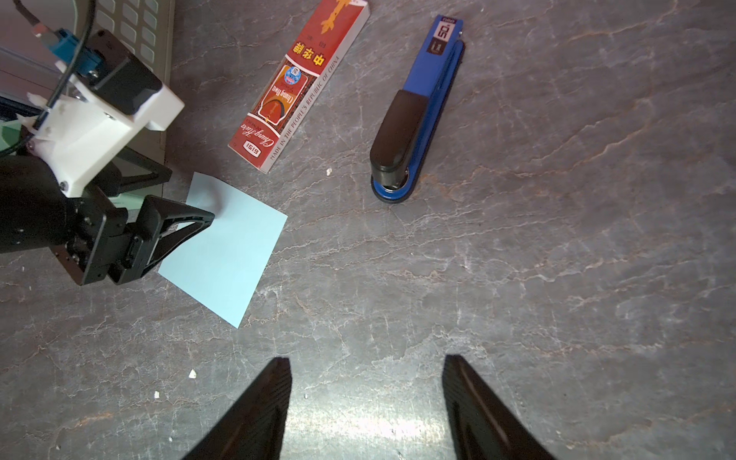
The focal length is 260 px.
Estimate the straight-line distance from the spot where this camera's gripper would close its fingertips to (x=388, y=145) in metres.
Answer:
0.146

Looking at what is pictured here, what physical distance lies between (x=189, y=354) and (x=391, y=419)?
0.217 meters

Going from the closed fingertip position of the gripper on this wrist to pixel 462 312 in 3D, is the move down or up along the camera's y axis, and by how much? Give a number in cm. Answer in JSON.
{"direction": "down", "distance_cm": 2.0}

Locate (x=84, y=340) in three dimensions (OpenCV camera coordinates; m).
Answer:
(-0.329, 0.127, 0.303)

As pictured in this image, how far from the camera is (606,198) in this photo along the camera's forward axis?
0.688 feet

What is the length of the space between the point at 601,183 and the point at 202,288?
387 millimetres

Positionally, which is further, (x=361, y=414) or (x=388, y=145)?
(x=361, y=414)

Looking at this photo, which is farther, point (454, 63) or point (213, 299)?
point (213, 299)

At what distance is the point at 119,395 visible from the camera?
0.284 m

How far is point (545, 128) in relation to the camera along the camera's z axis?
225 millimetres

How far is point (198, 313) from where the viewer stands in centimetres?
27.6

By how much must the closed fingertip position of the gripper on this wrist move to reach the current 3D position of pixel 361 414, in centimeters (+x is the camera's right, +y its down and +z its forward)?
(-0.2, 10.7, 13.4)

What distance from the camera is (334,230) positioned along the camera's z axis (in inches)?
10.04

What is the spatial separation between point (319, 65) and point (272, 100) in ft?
0.194

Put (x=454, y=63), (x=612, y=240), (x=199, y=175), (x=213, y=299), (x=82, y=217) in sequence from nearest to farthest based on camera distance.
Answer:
(x=82, y=217), (x=612, y=240), (x=454, y=63), (x=213, y=299), (x=199, y=175)

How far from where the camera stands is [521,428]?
6.3cm

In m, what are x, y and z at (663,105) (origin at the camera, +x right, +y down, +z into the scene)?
(0.244, -0.090, 0.209)

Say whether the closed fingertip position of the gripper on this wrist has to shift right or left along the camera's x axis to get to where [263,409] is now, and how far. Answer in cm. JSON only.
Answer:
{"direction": "left", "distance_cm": 2.8}

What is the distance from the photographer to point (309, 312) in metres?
0.251

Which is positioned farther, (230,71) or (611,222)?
(230,71)

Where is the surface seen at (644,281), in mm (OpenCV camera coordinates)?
(216, 41, 198)

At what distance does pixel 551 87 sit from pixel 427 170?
12.7cm

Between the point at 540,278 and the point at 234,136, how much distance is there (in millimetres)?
317

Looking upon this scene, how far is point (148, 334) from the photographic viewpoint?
28.5cm

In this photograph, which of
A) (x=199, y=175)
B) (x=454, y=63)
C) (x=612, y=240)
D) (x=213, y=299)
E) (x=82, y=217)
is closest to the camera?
(x=82, y=217)

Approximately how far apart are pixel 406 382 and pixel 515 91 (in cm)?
26.1

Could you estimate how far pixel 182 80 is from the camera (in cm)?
31.8
